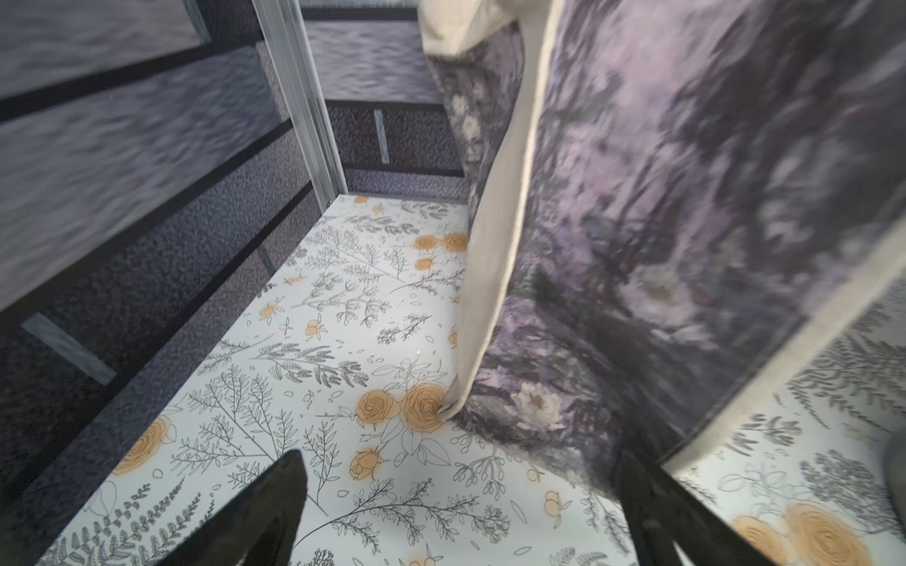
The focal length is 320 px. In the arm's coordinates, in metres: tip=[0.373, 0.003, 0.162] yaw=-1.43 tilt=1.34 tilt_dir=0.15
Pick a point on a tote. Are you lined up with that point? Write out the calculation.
Tote: at (662, 220)
Where the gripper would land if lowered vertically: below the image
Error right in the image ~ 0.089 m
Error up in the image ~ 0.081 m
Image right, in the arm's axes = (cos(yaw), sin(yaw)) = (cos(-1.43), sin(-1.43)) = (0.140, -0.990)
Image up, in the arm's axes = (-sin(yaw), cos(yaw)) = (0.990, 0.140)
Move = error right * image right + error up * image up = 0.089 * (0.140, -0.990) + 0.081 * (0.990, 0.140) = (0.093, -0.077) m
New position = tip + move = (0.373, 0.003) + (0.093, -0.077) = (0.466, -0.074) m
Length of the move = sqrt(0.093**2 + (-0.077)**2) = 0.121 m
Lined up (within 0.02 m)? 0.121 >= 0.02, so no
